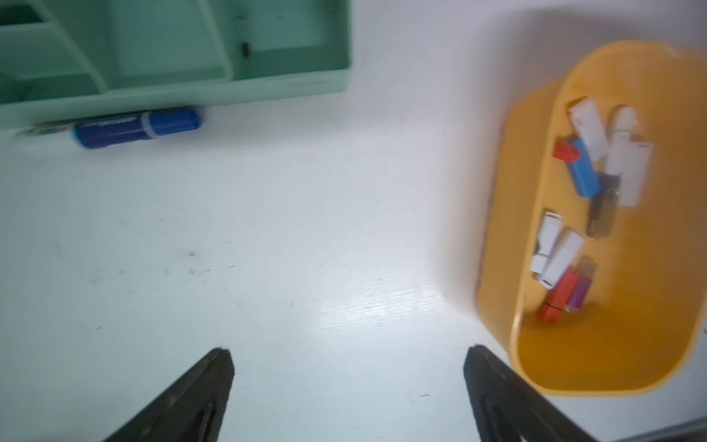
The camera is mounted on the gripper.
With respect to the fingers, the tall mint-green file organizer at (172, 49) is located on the left.
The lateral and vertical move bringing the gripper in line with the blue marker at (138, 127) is 15.7 centimetres to the left and 6.1 centimetres up.
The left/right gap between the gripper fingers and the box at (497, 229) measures 12.9 centimetres to the right.
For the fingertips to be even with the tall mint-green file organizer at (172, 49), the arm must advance 14.7 centimetres.
